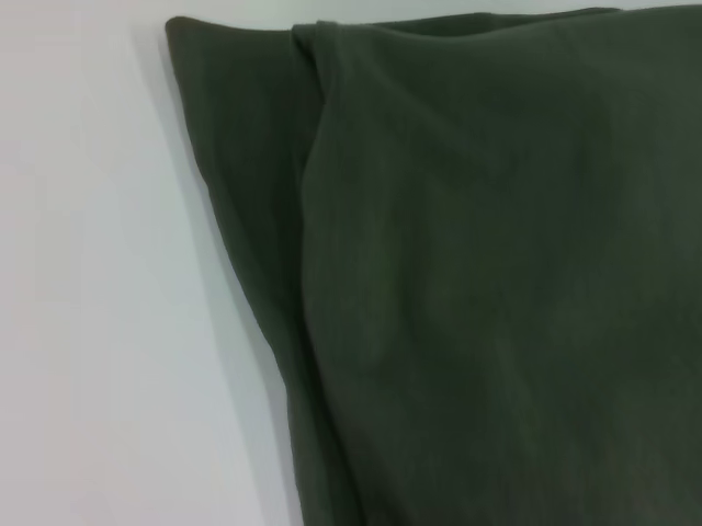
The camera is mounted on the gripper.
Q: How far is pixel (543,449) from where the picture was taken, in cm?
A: 21.6
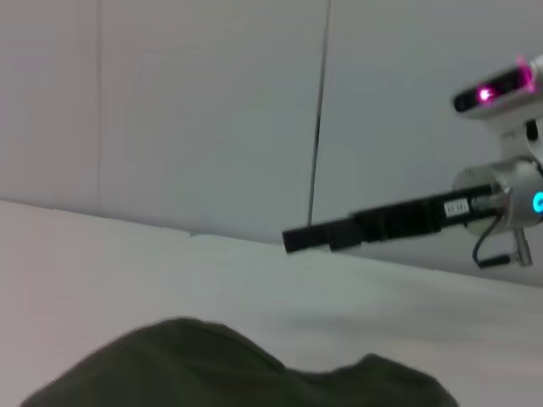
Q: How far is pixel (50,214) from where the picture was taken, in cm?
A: 87.4
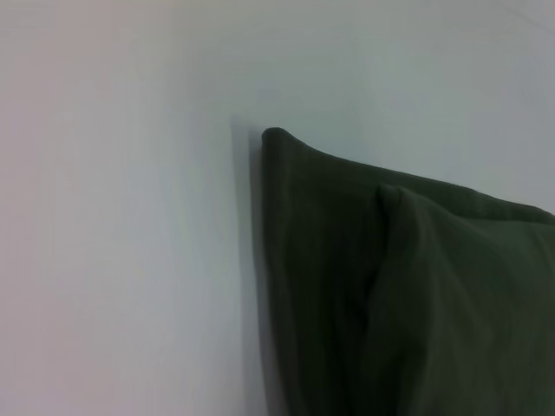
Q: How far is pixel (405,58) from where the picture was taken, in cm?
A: 31.4
